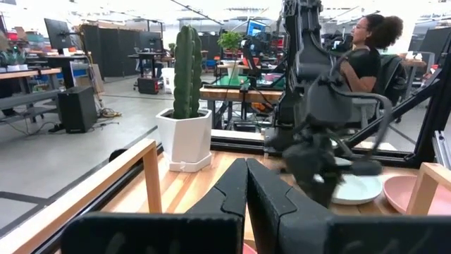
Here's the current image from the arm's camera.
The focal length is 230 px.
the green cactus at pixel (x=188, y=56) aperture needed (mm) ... 62
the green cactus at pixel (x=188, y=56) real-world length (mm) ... 211
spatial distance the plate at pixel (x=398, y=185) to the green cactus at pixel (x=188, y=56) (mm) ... 562
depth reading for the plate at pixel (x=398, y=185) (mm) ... 513
